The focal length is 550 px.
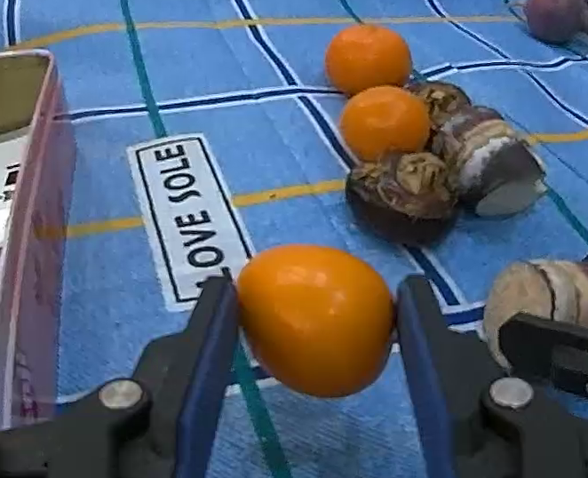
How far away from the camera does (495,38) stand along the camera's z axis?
351 mm

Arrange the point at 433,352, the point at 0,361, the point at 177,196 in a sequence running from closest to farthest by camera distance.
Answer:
the point at 433,352, the point at 0,361, the point at 177,196

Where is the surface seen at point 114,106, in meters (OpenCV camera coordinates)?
(-0.093, -0.065, 0.261)

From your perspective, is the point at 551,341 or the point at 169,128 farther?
the point at 169,128

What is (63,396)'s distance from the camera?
0.155m

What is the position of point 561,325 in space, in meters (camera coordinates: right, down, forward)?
(0.073, 0.026, 0.137)

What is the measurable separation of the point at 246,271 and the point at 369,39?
0.607ft

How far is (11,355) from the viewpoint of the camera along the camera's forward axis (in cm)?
12.3

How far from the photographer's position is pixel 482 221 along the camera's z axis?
21.9 centimetres

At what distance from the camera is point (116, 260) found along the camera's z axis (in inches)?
7.64

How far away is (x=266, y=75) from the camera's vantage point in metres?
0.289

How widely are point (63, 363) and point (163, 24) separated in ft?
0.739

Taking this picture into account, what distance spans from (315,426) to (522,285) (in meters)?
0.077

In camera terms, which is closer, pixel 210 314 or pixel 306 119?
pixel 210 314

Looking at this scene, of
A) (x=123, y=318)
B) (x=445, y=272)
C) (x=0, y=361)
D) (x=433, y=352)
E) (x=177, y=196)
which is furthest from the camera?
(x=177, y=196)

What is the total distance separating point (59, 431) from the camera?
0.237 ft

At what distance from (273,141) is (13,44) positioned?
0.181 meters

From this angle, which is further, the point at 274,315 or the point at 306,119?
the point at 306,119

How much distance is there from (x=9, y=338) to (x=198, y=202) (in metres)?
0.107

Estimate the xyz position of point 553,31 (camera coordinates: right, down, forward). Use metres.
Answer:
(0.193, -0.148, 0.347)

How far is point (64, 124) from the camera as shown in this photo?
0.701 ft

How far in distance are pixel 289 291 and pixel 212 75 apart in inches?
7.84

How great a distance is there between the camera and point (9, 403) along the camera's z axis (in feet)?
0.376
